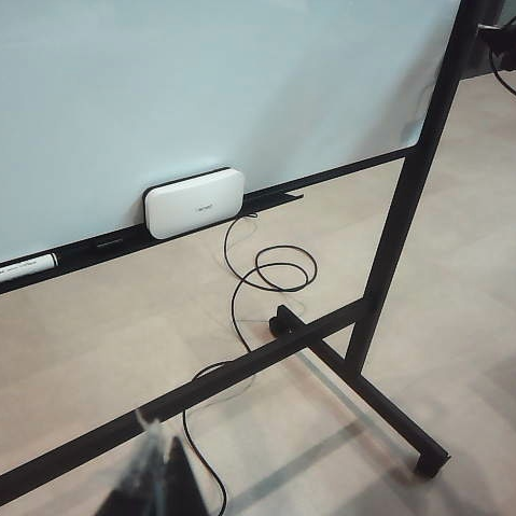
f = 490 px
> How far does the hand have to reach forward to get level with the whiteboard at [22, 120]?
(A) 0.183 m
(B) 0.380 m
B
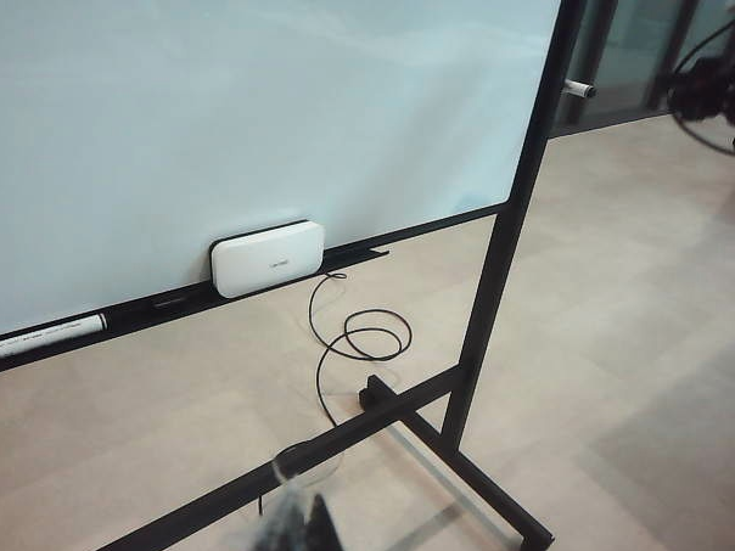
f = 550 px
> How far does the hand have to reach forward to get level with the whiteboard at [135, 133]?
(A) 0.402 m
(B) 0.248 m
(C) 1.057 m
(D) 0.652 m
A
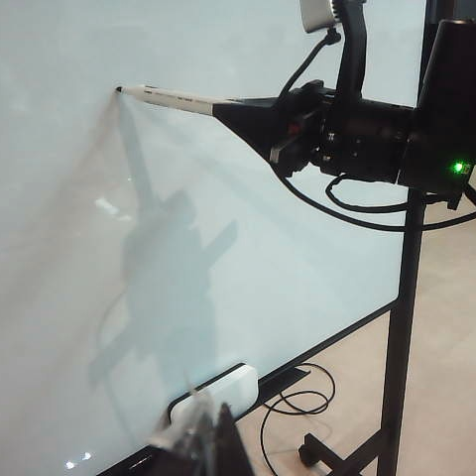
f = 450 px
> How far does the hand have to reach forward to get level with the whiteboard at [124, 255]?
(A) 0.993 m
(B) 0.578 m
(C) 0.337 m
C
